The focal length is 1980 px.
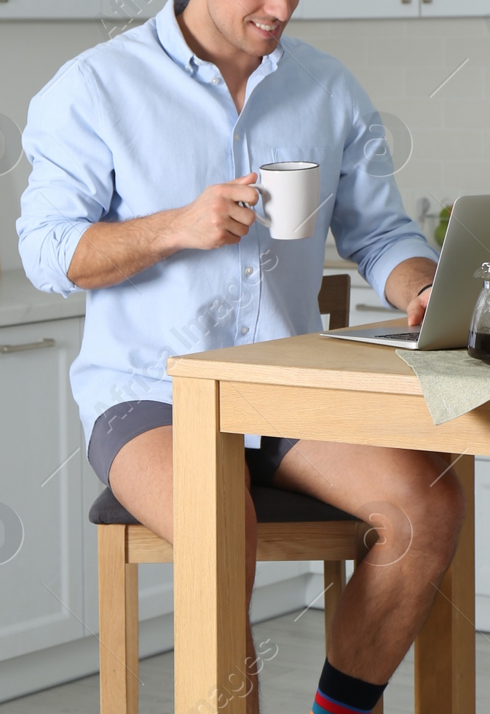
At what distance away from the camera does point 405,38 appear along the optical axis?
544 centimetres

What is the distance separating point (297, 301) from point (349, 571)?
4.20 feet

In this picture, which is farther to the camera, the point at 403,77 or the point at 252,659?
the point at 403,77

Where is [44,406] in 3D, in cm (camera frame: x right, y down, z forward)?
(-44, 11, 430)

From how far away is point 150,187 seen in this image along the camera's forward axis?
2776mm

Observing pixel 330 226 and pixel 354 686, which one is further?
pixel 330 226

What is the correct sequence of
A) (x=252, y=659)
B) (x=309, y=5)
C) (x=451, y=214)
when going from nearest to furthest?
(x=451, y=214), (x=252, y=659), (x=309, y=5)

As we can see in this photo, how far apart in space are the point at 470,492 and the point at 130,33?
0.82 meters

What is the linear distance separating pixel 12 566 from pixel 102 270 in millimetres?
1699

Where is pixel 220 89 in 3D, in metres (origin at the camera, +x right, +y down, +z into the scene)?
(-0.04, -0.38, 2.81)

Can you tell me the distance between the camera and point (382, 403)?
2.23m

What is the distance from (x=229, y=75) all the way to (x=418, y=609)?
0.82 meters

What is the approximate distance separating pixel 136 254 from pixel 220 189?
0.22 metres

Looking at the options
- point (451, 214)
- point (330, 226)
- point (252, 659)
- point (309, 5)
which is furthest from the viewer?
point (309, 5)

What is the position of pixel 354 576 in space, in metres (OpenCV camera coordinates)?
(0.14, 0.29, 2.59)

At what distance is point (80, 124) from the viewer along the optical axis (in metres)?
2.78

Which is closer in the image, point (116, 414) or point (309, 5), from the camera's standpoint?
point (116, 414)

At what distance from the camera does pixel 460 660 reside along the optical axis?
109 inches

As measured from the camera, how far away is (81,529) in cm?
439

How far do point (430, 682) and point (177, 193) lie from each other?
30.2 inches

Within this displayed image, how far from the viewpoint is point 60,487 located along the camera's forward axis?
4.34 meters

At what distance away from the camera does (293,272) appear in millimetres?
2868

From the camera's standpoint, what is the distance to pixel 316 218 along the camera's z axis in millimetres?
2670
